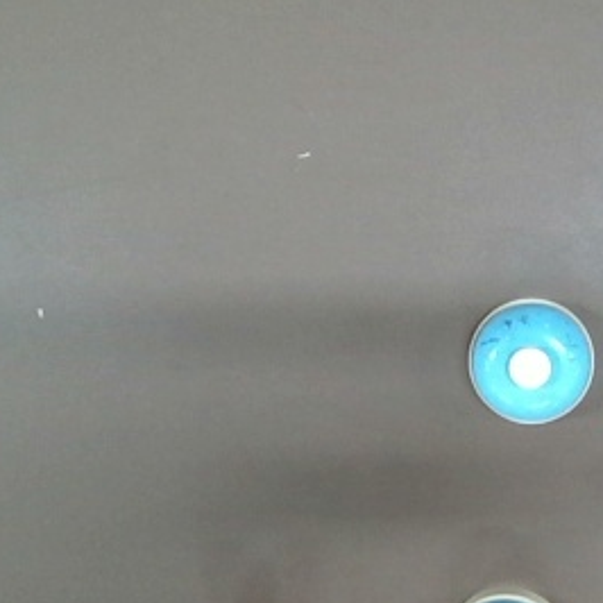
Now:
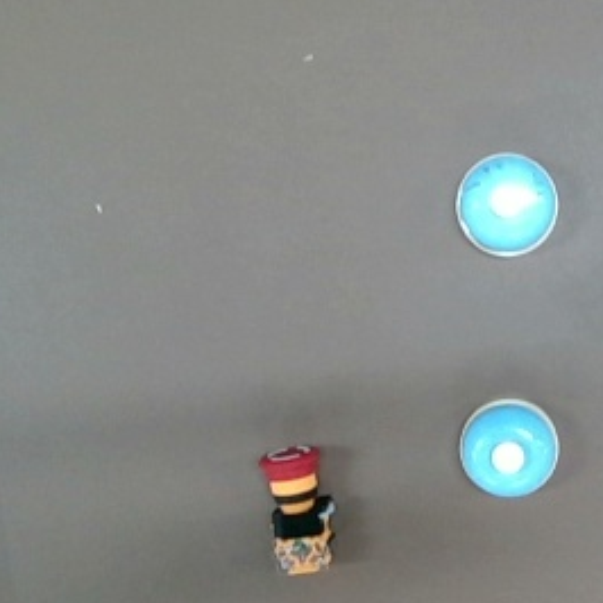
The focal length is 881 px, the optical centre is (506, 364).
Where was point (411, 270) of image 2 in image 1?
[407, 425]
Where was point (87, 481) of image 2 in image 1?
out of view
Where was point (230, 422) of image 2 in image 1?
[176, 581]
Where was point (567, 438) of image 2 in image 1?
out of view
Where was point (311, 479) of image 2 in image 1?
out of view
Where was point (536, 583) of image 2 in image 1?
out of view
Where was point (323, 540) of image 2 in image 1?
out of view
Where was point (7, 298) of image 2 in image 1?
out of view
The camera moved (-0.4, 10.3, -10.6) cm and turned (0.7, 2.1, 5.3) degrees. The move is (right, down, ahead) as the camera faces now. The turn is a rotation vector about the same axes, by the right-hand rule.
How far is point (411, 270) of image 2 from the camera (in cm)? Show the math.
Match in image 1: (407, 425)
Lens distortion: small
With the camera's turn undone = (407, 425) rotated by (-0.7, -2.1, -5.3) degrees = (381, 447)
Shift in y = 447 - 270 = 177 px
Pixels from centre = 447 - 364 = 83 px
Depth = (focal length * move down - pixels from centre * move ahead) / shift = (881 * 10.3 - 83 * (-10.6)) / 177 = (9074.3 - (-879.8)) / 177 = 9954.1 / 177 = 56.2 cm
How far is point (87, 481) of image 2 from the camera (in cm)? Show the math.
Match in image 1: out of view, so can't triangulate
Estimated depth ~ 58.2 cm
